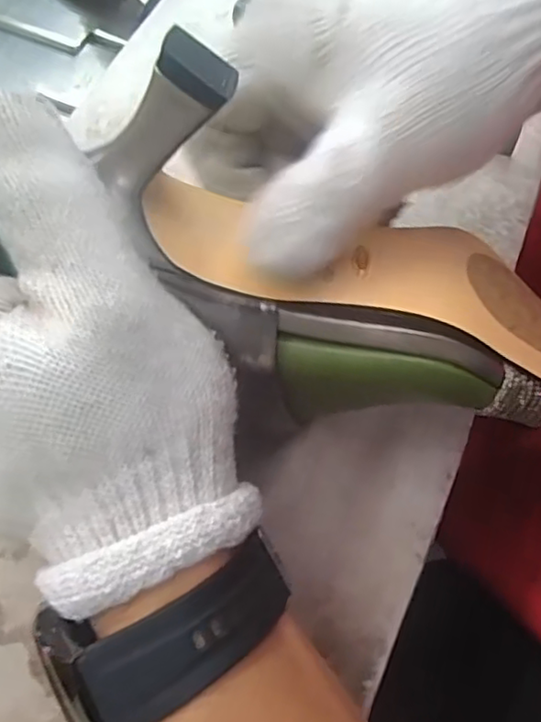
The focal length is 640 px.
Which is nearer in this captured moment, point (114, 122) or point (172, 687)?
point (172, 687)

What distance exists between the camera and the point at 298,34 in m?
0.195

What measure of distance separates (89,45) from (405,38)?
1.109 feet

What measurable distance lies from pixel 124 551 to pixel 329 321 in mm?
88

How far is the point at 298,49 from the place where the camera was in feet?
0.641

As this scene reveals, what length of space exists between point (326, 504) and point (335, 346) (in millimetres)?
88

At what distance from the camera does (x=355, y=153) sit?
18.4 centimetres

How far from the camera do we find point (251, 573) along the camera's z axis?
7.46 inches

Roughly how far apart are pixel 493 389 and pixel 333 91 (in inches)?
4.39

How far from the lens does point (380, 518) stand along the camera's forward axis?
264 millimetres

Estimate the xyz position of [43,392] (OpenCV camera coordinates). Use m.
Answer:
(-0.053, 0.007, 0.165)

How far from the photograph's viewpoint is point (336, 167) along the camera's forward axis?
18.3 cm

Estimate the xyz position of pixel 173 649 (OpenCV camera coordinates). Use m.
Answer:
(-0.023, 0.072, 0.173)

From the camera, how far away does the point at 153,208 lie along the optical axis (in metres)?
0.196

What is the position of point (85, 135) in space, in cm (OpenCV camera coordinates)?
(-9.7, -12.3, 35.3)

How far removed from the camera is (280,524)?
0.269 meters

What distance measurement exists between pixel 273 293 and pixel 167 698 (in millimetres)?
111

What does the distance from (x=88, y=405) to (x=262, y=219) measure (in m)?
0.069

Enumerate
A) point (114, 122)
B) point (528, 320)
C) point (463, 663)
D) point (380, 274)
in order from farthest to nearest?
point (463, 663)
point (114, 122)
point (528, 320)
point (380, 274)

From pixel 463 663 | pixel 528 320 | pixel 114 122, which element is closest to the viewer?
pixel 528 320

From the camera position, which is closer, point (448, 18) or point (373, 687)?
point (448, 18)

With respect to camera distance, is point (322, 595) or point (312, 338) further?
point (322, 595)

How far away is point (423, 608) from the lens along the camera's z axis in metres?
0.459
